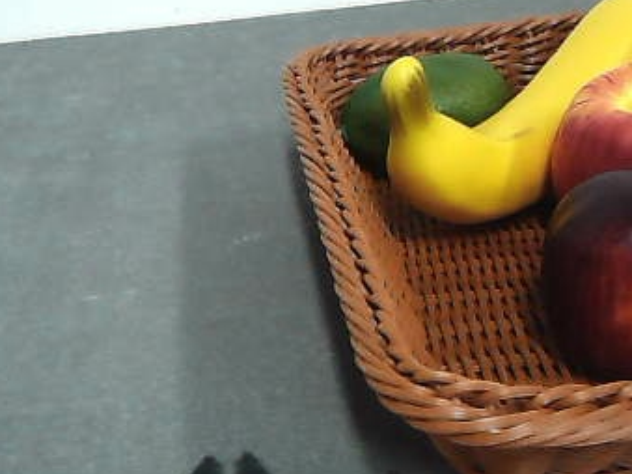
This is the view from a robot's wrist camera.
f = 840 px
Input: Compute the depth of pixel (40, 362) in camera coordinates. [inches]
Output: Around 12.9 in.
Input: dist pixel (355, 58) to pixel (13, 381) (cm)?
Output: Around 23.8 cm.
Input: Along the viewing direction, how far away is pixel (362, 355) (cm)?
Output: Around 23.3 cm.
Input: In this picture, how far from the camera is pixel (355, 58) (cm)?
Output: Around 44.5 cm.
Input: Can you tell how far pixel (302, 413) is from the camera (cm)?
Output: Around 29.9 cm.
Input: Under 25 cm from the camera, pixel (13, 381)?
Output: No.
